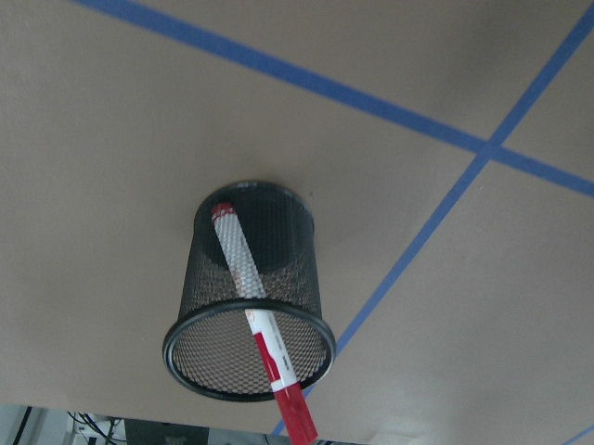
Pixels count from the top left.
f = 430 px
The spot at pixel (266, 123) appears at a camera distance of 0.244 metres.
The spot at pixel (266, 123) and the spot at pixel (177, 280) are 0.161 metres apart.
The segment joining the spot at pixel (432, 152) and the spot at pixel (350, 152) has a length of 0.052 metres.
